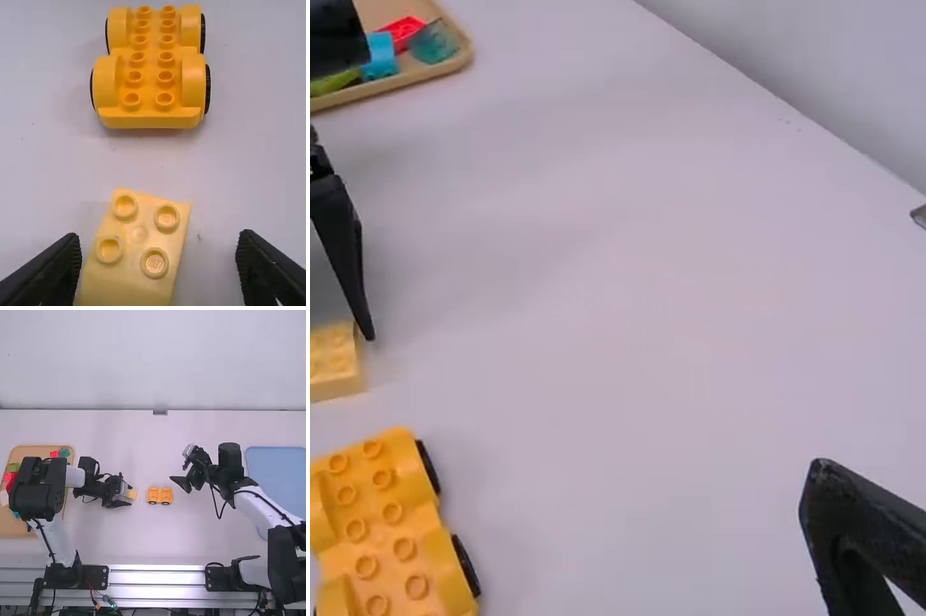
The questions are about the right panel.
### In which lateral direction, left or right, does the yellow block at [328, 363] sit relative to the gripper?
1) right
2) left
2

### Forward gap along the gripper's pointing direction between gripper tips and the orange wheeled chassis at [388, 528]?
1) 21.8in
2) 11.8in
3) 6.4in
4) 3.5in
4

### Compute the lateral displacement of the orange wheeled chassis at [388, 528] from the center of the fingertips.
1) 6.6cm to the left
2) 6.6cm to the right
1

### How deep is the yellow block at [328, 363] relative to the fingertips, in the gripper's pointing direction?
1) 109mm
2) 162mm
2

